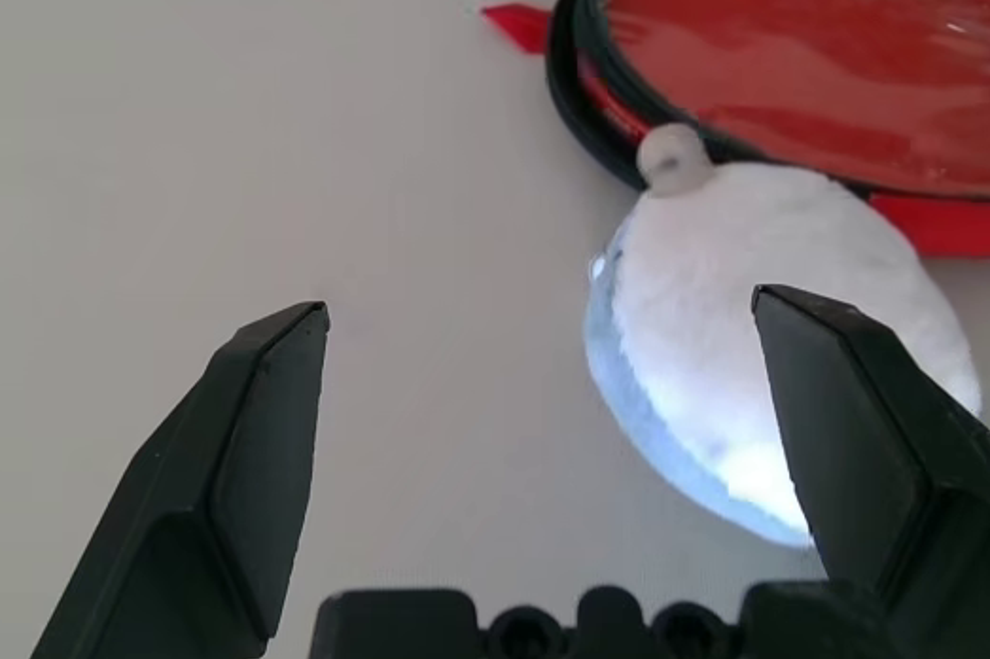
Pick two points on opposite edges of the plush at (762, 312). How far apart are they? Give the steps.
Actual size ~ 7.2 cm
Opposite edges: (619, 425), (881, 219)
Size in pixels = sqrt((881 - 619)**2 + (425 - 219)**2) = 333 px
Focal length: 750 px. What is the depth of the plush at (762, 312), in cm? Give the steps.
Depth = focal length * actual size / size in pixels = 750 * 7.2 / 333 = 16.2 cm
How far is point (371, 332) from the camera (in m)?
0.219
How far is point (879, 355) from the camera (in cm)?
9.0
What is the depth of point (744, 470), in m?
0.153
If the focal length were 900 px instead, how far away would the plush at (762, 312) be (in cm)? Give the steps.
Depth = focal length * actual size / size in pixels = 900 * 7.2 / 333 = 19.5 cm
